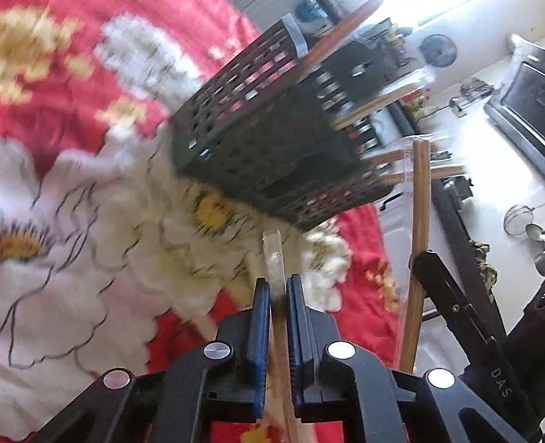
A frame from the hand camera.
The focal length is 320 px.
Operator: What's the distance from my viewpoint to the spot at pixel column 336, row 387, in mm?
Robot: about 71 millimeters
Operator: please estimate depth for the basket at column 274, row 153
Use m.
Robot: about 0.226 meters
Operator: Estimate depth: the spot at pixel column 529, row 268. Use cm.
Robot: about 99.2 centimeters
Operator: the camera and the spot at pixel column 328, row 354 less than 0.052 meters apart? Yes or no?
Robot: no
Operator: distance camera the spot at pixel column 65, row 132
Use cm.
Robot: about 14.6 centimeters
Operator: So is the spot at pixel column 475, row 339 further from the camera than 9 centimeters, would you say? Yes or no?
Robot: yes
